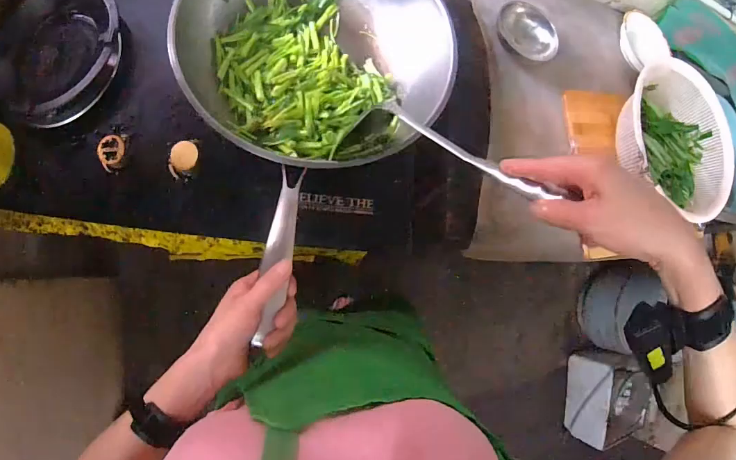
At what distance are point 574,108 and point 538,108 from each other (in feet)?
0.262

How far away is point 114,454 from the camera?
0.951 ft

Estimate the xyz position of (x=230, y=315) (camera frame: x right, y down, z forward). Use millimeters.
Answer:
(-117, 76, 353)

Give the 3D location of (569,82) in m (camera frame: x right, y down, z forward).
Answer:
(0.342, -0.228, 0.618)

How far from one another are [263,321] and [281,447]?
6.73 inches

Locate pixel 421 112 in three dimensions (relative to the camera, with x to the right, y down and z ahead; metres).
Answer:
(0.068, -0.142, 0.510)

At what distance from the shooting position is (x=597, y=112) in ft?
2.097

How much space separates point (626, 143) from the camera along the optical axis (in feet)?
1.892

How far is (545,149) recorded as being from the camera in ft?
1.989

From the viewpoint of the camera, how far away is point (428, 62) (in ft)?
1.682

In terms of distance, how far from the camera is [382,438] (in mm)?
232

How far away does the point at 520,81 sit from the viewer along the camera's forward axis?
0.606 m

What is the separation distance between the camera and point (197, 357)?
0.339 metres

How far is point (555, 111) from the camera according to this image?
0.614 m

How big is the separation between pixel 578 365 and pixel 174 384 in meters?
1.479
